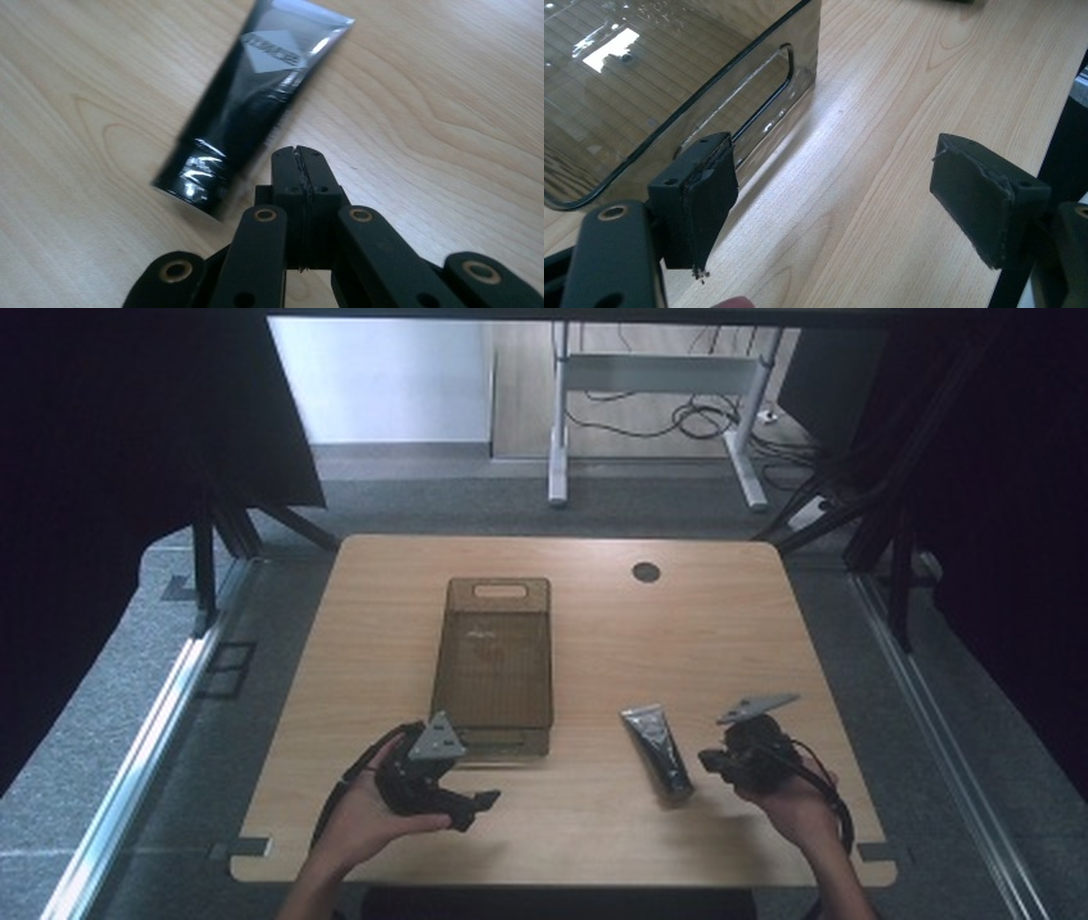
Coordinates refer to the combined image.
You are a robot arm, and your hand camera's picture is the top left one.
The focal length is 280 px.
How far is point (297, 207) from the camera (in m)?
0.077
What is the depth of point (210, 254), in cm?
14.1
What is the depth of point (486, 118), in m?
0.156
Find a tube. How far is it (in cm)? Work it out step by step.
Pixel: (259, 96)
Endpoints: (215, 75), (279, 119)
Size in pixels = √((279 - 215)² + (119 - 75)²) = 78 px
Actual size ≈ 3.8 cm
Depth = focal length · actual size / size in pixels = 280 · 3.8 / 78 = 13.6 cm
